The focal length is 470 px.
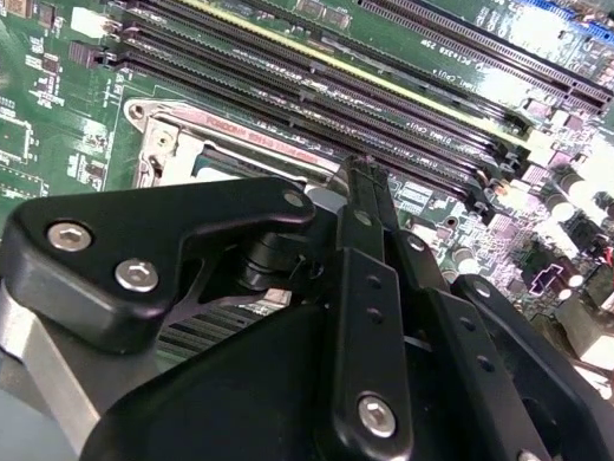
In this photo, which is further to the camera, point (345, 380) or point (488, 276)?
point (488, 276)

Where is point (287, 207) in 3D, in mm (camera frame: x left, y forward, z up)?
(4, 109, 5)

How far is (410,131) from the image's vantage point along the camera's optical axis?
0.16 metres

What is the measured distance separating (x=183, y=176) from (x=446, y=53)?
10.2 centimetres

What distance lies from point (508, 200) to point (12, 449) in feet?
0.67

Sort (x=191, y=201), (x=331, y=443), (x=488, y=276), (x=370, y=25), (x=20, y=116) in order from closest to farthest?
(x=331, y=443), (x=191, y=201), (x=370, y=25), (x=20, y=116), (x=488, y=276)

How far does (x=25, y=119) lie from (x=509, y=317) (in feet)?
0.58

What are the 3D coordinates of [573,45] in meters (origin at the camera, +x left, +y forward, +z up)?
(-0.087, 0.147, 0.060)

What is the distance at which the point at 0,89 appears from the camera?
0.555ft

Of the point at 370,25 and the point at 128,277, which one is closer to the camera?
the point at 128,277

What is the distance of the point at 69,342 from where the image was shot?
7.1 cm

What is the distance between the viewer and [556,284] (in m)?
0.18

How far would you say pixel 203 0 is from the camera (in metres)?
0.15

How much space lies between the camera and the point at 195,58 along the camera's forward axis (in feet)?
0.51

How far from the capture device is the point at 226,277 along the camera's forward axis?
109mm

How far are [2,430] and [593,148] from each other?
0.809 feet

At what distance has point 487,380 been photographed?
0.08 metres

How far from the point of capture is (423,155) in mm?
167

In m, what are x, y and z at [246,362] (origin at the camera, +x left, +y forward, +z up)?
(0.009, 0.072, -0.020)

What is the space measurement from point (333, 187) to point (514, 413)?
0.10 metres

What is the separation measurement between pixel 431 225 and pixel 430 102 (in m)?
0.05

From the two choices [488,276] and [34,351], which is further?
[488,276]

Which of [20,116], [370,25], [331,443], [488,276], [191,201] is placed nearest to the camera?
[331,443]
